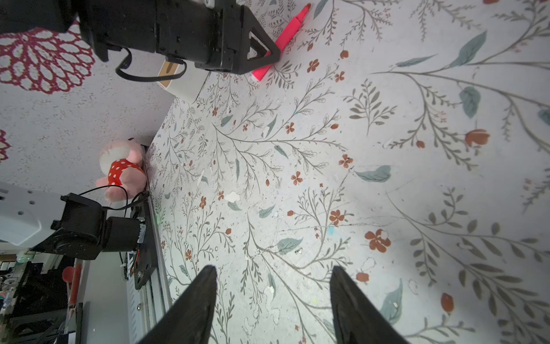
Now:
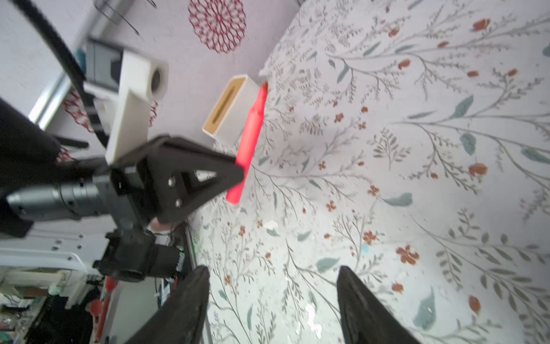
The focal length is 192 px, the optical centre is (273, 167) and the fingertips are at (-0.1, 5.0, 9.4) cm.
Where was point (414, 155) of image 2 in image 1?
[399, 116]
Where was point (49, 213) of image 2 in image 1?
out of view
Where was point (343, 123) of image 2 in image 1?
[318, 73]
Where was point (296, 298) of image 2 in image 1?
[255, 279]
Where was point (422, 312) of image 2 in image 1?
[386, 306]
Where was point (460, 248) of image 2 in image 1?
[440, 237]
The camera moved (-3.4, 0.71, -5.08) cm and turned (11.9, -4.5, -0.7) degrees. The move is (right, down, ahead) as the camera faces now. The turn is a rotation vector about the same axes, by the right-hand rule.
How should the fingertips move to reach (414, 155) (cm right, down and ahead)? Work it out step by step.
Match in image 1: (399, 116)
Lens distortion: small
With the camera's turn undone = (399, 116) rotated by (-11.9, 4.5, 0.7) degrees = (418, 157)
Shift in x = 418 - 414 = 4 px, too small to triangulate
Estimated depth ≈ 21.0 cm
Right of the camera = (x - centre x) × depth / focal length = (414 - 273) × 21.0 / 192 = 15.4 cm
Down from the camera = (y - centre y) × depth / focal length = (155 - 167) × 21.0 / 192 = -1.3 cm
From the fingertips = (right, down, depth) - fingertips = (15.4, -1.3, 21.0) - (-0.1, 5.0, 9.4) = (15.5, -6.3, 11.6) cm
Would the fingertips close on that exact spot? no
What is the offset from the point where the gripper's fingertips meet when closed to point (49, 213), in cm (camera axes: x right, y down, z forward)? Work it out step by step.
Match in image 1: out of view, so can't triangulate
Estimated depth ≈ 16.2 cm
Right of the camera ≈ -19.0 cm
Down from the camera ≈ 3.6 cm
From the fingertips = (right, down, depth) - fingertips = (-19.0, 3.6, 16.2) - (-0.1, 5.0, 9.4) = (-18.9, -1.4, 6.8) cm
Would the fingertips close on that exact spot? no
